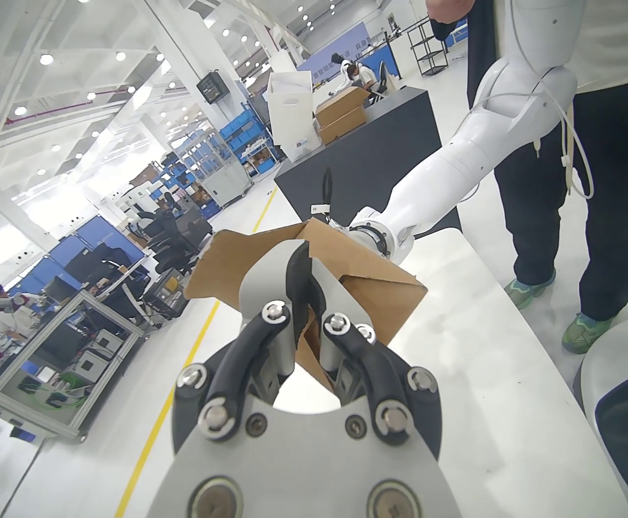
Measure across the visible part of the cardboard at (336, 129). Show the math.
Real span ≈ 21.6 cm
Edge pixels: (320, 138), (365, 113)
Span in the image = √((365 - 320)² + (138 - 113)²) = 51 px
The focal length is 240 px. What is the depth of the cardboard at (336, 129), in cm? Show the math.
Depth = focal length × real span / span in the image = 240 × 21.6 / 51 = 101.6 cm
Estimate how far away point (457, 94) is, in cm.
323.8
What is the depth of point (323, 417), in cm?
6.1
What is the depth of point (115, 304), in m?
2.71
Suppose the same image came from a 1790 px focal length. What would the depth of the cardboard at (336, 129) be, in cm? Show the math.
Depth = focal length × real span / span in the image = 1790 × 21.6 / 51 = 758.1 cm
